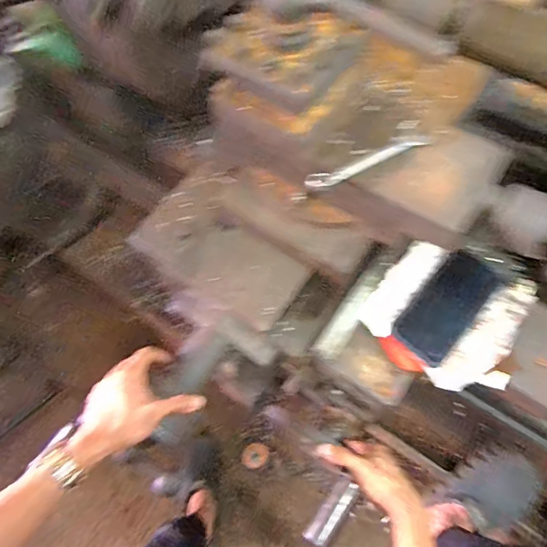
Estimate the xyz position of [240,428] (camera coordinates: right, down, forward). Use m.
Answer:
(-0.100, 0.468, 1.378)

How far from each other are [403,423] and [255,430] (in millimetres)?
503

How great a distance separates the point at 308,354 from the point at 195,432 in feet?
3.02

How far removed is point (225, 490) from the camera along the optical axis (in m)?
1.32

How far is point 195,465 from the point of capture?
1.35 meters

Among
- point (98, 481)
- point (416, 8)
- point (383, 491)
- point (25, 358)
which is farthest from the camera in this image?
point (25, 358)

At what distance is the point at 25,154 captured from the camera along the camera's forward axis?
1063mm

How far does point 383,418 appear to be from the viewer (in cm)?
104.4

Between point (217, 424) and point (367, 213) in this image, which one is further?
point (217, 424)

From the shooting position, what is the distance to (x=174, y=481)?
4.256 feet

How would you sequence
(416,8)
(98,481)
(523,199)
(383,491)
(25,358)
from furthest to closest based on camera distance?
(25,358) > (98,481) > (416,8) > (383,491) > (523,199)

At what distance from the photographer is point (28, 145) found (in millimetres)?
1037

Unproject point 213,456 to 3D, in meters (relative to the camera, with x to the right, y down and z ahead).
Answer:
(-0.178, 0.546, 1.362)

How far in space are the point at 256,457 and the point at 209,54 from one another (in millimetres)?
1147

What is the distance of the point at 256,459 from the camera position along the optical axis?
1344 millimetres

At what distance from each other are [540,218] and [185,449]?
1.19 m

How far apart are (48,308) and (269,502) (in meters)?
0.89

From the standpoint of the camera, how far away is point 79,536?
4.144ft

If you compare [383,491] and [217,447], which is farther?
[217,447]

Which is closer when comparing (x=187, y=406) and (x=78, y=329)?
(x=187, y=406)

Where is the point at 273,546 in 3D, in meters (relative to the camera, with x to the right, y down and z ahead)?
(-0.001, 0.732, 1.222)

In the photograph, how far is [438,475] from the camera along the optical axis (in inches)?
36.81

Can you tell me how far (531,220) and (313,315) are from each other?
27.3 cm
